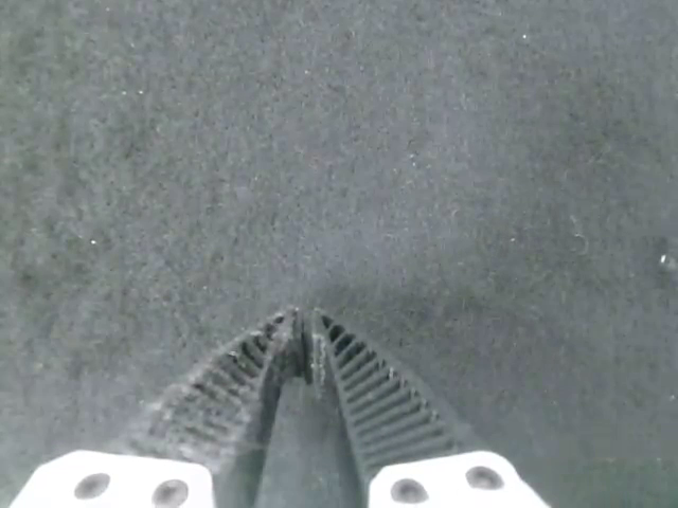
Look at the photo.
In camera coordinates, the surface at column 408, row 260 has a depth of 156 mm.
The surface at column 249, row 29 and the surface at column 408, row 260 are 93 mm apart.
Measured from the camera, the surface at column 49, row 438 is 141 mm away.
The distance from the surface at column 49, row 438 to the surface at column 183, row 62 is 122 mm.
The surface at column 183, row 62 has a depth from the camera of 157 mm.
Measured from the camera, the surface at column 249, row 29 is 160 mm away.
